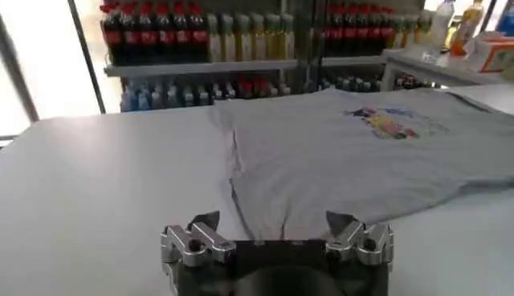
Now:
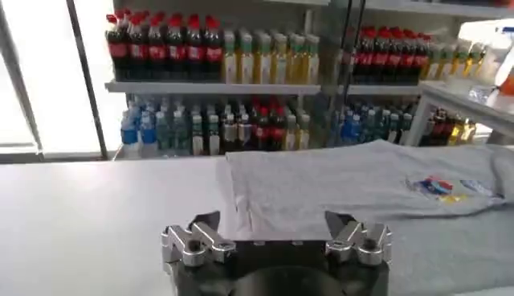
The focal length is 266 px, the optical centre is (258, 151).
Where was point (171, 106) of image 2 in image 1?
[164, 87]
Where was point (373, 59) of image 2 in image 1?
[343, 33]
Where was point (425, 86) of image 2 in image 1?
[388, 54]
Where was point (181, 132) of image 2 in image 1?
hidden
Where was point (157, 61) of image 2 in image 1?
[149, 45]
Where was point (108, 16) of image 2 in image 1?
[101, 7]
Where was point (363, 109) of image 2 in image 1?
[338, 79]
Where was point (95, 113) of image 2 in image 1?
[98, 95]
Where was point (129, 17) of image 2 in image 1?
[121, 7]
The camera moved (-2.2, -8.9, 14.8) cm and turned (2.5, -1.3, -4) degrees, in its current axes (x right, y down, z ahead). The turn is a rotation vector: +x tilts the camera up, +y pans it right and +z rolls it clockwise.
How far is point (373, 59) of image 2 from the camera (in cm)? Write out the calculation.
Match in image 1: (343, 33)
Lens distortion: small
With the camera's turn undone = (343, 33) rotated by (-2.5, 1.3, 4) degrees = (356, 52)
Shift in x = 356 − 373 = -17 px
Pixels from centre = 356 − 258 = 98 px
Depth = (focal length × move right − pixels from centre × move ahead) / shift = (266 × (-2.2) − 98 × 14.8) / (-17) = (-585.2 − 1450.4) / (-17) = -2035.6 / (-17) = 119.7 cm
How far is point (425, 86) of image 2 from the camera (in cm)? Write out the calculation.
Match in image 1: (388, 54)
Lens distortion: small
With the camera's turn undone = (388, 54) rotated by (-2.5, 1.3, 4) degrees = (400, 75)
Shift in x = 400 − 425 = -25 px
Pixels from centre = 400 − 258 = 142 px
Depth = (focal length × move right − pixels from centre × move ahead) / shift = (266 × (-2.2) − 142 × 14.8) / (-25) = (-585.2 − 2101.6) / (-25) = -2686.8 / (-25) = 107.5 cm
